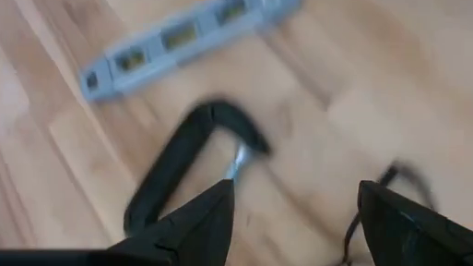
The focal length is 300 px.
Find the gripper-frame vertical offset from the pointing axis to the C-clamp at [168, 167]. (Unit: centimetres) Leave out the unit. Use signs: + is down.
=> 5.8
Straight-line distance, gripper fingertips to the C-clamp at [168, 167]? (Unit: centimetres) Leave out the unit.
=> 17.7
